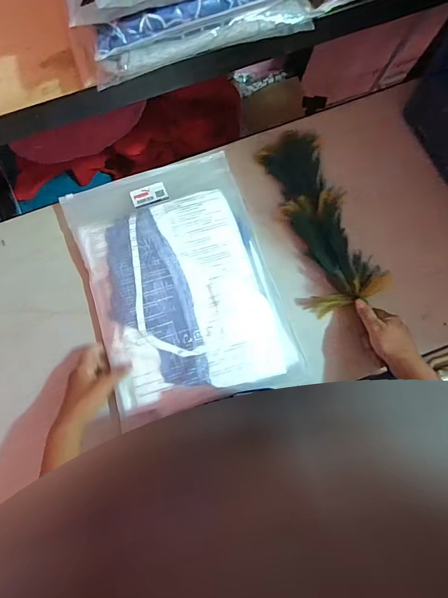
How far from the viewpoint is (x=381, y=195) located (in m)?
0.74

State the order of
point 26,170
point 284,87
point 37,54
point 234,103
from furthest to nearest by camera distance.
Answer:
1. point 284,87
2. point 234,103
3. point 26,170
4. point 37,54

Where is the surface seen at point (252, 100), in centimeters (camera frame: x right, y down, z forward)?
(8.4, -61.1, 112.6)

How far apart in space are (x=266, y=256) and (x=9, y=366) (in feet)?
1.50

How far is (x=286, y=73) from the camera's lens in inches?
44.09

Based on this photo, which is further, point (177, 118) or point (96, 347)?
point (177, 118)

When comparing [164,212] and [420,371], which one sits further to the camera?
[164,212]

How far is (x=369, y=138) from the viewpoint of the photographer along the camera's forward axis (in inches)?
27.61

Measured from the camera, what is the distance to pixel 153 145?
871 mm

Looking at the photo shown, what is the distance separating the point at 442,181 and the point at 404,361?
0.35 metres

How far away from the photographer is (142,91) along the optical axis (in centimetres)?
79.1

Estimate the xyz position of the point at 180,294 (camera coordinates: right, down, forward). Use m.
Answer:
(-0.070, -0.009, 0.581)

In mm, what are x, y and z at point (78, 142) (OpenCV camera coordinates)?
(-341, -366, 813)

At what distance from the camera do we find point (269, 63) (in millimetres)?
1135

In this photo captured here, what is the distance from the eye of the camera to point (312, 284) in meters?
0.64

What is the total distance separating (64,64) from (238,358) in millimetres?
497

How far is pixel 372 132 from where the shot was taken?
2.285ft

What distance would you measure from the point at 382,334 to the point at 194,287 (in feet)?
0.88

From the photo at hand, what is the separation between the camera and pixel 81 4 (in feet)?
1.18

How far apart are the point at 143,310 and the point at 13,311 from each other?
9.25 inches

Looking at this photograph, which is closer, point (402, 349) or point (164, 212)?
point (402, 349)

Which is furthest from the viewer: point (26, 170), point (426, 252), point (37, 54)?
point (26, 170)

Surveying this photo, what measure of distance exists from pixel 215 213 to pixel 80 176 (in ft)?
1.50
